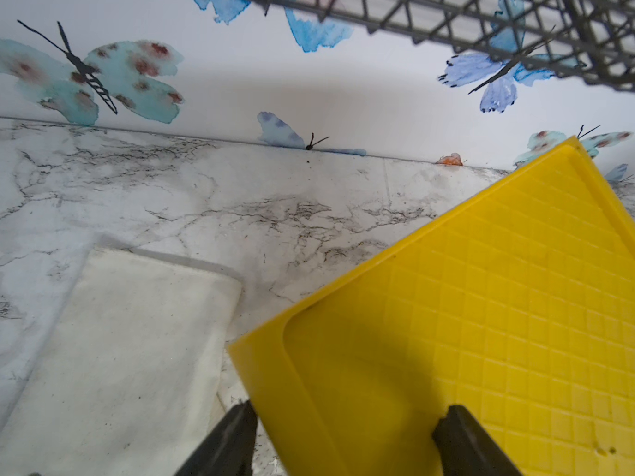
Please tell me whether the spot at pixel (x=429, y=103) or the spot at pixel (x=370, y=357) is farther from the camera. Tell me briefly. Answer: The spot at pixel (x=429, y=103) is further.
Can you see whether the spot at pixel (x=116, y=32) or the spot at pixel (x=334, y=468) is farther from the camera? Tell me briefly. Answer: The spot at pixel (x=116, y=32), it's more distant.
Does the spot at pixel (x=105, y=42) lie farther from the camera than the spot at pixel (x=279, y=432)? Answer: yes
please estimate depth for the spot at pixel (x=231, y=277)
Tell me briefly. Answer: Maybe 305 millimetres.
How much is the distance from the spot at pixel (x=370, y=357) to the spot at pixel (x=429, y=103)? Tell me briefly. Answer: ~294 millimetres
